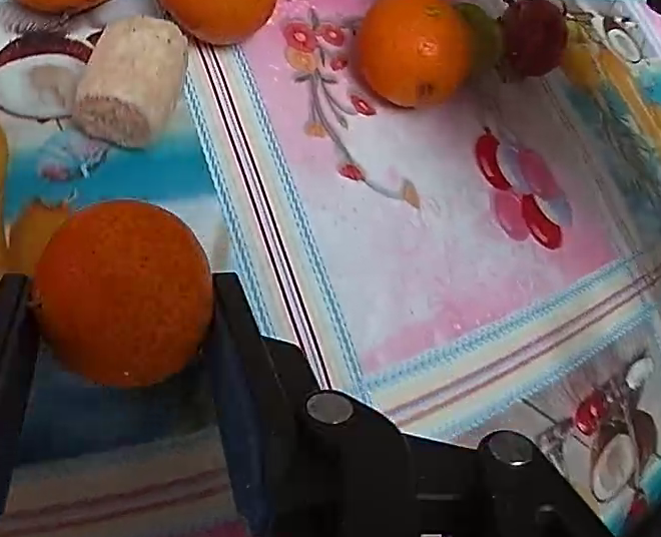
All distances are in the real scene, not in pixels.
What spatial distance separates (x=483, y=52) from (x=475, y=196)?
50 millimetres

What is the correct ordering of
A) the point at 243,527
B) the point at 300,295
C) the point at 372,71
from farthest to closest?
1. the point at 372,71
2. the point at 300,295
3. the point at 243,527

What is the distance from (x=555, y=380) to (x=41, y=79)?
17.3 centimetres

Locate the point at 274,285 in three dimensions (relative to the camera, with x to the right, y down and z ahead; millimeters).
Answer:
(-14, 4, 152)

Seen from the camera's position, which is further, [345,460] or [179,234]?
[179,234]

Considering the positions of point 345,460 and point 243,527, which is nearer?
point 345,460

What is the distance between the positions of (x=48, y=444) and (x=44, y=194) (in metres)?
0.059

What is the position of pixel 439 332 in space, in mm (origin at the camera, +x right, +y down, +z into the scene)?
(31, 18, 169)

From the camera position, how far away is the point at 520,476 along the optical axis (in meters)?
0.079

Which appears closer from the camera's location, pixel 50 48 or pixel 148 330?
pixel 148 330

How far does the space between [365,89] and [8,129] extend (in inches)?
4.30

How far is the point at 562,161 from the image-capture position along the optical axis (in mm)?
224

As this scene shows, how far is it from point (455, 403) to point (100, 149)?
11.5cm

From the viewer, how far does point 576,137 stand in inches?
9.23

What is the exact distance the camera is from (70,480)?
0.115m

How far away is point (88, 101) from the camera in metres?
0.127

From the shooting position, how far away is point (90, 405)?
122mm

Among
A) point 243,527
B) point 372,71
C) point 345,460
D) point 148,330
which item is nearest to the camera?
point 345,460

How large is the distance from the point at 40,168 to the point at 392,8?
0.111 metres

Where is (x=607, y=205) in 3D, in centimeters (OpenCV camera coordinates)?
(11.1, -1.8, 22.6)

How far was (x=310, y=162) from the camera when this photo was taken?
170 millimetres

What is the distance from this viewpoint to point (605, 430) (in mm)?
183

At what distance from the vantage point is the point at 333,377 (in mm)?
151
